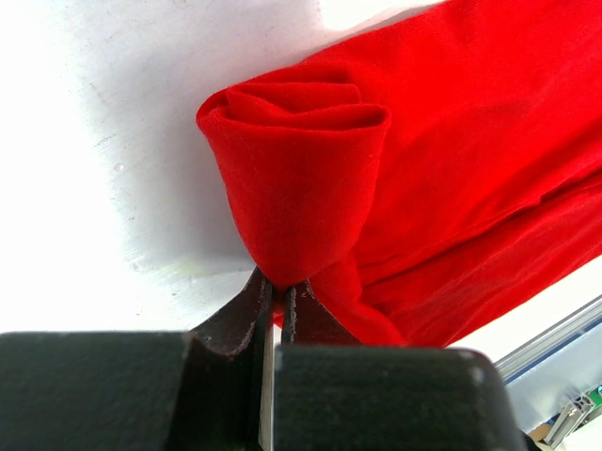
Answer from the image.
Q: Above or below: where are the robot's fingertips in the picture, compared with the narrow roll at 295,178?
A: below
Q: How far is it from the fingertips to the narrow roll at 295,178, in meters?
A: roughly 0.053 meters
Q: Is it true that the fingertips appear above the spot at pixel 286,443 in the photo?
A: yes
